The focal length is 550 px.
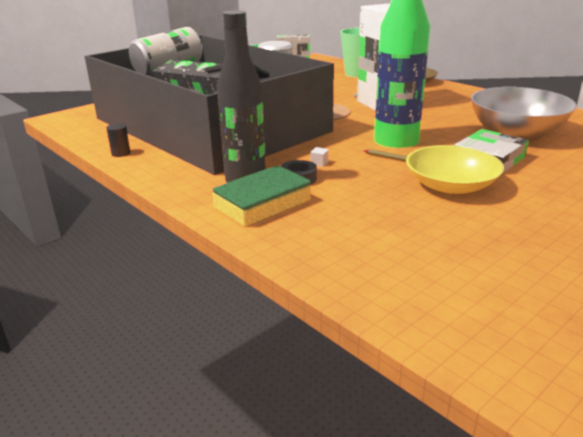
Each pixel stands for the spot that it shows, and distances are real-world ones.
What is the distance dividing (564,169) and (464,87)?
44.2 cm

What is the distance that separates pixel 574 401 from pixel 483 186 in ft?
1.130

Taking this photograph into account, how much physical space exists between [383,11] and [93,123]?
57.4 cm

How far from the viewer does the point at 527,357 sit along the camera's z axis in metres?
0.470

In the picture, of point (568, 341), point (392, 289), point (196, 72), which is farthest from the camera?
point (196, 72)

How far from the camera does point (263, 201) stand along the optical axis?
26.77 inches

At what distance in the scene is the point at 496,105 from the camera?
98.4 cm

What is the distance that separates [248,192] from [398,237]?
19.6 centimetres

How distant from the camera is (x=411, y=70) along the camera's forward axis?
834mm

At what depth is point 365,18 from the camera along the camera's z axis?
40.52 inches

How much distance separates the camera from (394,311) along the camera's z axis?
1.730 feet

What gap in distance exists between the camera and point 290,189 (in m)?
0.703

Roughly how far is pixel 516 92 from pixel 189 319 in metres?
1.239

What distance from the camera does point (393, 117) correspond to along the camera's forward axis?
87.3 cm

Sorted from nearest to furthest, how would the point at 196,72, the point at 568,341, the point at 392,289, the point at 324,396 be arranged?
the point at 568,341, the point at 392,289, the point at 196,72, the point at 324,396

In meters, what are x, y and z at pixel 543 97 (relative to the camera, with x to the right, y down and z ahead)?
(0.443, -0.212, 0.962)

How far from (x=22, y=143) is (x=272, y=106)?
154.3cm

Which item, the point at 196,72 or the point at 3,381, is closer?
the point at 196,72

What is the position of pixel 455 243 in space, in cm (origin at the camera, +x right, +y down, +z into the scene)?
(19.0, 2.9, 63.4)

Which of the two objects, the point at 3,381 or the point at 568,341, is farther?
the point at 3,381

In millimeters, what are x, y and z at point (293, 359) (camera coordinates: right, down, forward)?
(7, 420, 1632)

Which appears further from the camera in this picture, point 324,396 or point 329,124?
point 324,396

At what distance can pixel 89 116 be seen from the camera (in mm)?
1075
